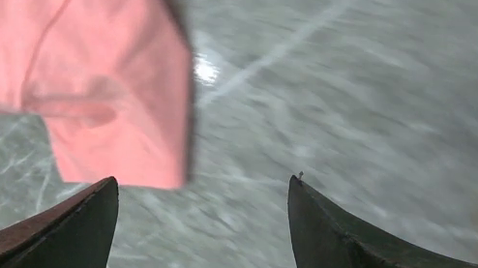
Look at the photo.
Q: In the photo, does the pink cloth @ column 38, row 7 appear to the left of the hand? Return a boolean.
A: true
